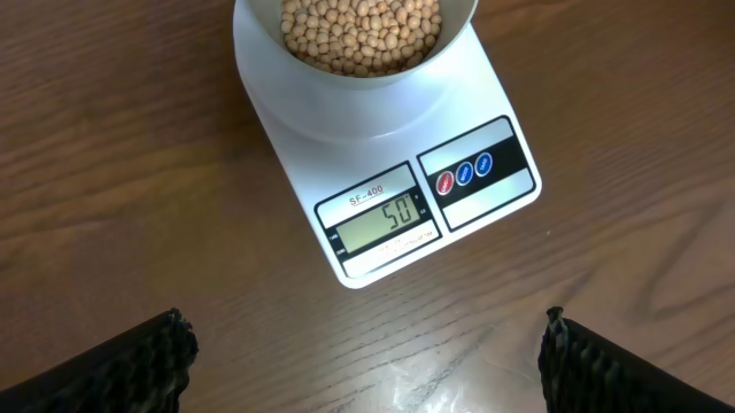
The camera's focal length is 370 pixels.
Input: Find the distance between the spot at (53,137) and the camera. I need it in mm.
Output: about 246mm
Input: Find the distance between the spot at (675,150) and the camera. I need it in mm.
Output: about 276mm
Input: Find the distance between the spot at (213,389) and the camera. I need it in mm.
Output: about 246mm
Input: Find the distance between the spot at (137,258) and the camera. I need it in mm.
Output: about 246mm
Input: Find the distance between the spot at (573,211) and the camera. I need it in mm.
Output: about 268mm
